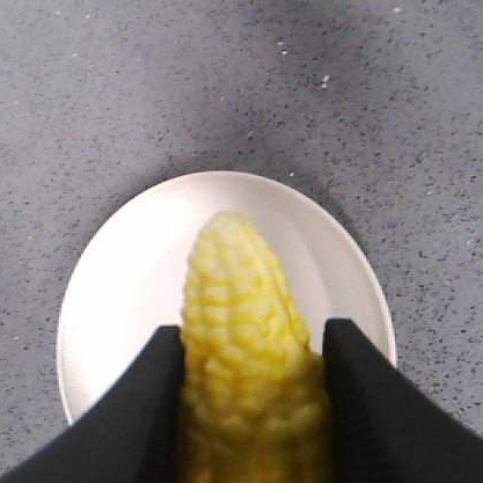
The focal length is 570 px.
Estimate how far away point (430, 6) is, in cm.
32.1
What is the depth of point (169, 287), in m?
0.345
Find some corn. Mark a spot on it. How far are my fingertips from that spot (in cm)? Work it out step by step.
Where the fingertips would meet: pixel (255, 357), depth ≈ 12.0 cm
Corn: pixel (255, 426), depth ≈ 9.0 cm
Ahead = object depth - fingertip depth = 9.0 - 12.0 = -3.0 cm
Right of the fingertips ≈ 0.0 cm
Down from the fingertips ≈ 0.3 cm
Straight-line distance = √(ahead² + right² + down²) = √((-3.0)² + 0.0² + 0.3²) = 3.0 cm
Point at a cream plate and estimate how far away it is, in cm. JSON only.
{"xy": [125, 284], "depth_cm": 35.0}
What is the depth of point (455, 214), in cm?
30.3
